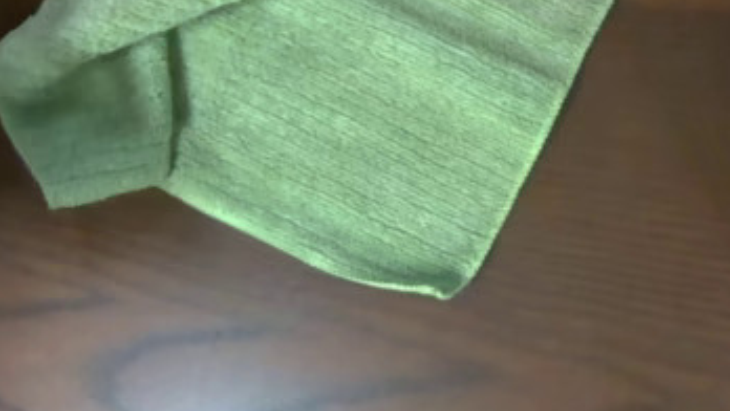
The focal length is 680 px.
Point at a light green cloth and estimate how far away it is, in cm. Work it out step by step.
Position in the image: (313, 76)
Edge pixels: (1, 113), (554, 113)
Size in pixels = 554 - 1 = 553 px
Actual size ≈ 25.1 cm
Depth = focal length * actual size / size in pixels = 680 * 25.1 / 553 = 30.9 cm
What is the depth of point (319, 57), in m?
0.33
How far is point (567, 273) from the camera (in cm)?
32.1
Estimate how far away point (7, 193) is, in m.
0.35
